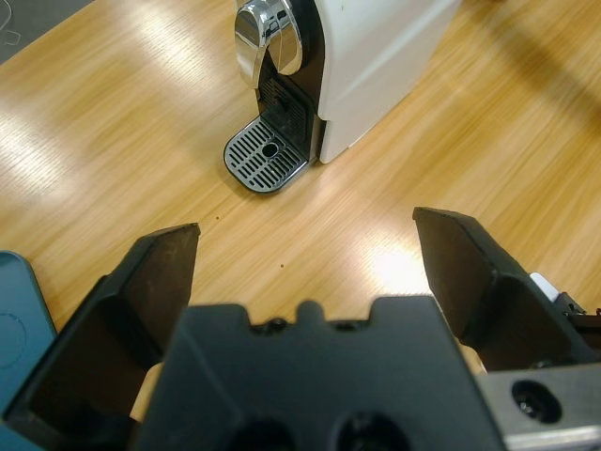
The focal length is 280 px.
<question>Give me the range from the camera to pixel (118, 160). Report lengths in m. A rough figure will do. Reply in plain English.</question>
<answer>The depth at pixel (118, 160) is 0.34 meters.</answer>
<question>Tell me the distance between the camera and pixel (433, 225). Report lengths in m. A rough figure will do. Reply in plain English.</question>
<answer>Pixel (433, 225) lies at roughly 0.11 meters from the camera.</answer>
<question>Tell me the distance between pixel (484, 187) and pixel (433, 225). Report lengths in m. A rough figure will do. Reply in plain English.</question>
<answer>Measured in 3D, the distance from pixel (484, 187) to pixel (433, 225) is 0.32 meters.</answer>
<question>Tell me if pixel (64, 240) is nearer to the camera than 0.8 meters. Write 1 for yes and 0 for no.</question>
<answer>1</answer>
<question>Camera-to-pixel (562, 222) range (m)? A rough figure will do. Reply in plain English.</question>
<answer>The distance between the lens and pixel (562, 222) is 0.36 meters.</answer>
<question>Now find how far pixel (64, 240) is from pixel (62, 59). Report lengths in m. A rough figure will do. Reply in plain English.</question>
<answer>The distance separating pixel (62, 59) and pixel (64, 240) is roughly 0.25 meters.</answer>
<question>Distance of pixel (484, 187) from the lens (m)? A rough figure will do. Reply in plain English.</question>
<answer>Relative to the camera, pixel (484, 187) sits at a depth of 0.36 meters.</answer>
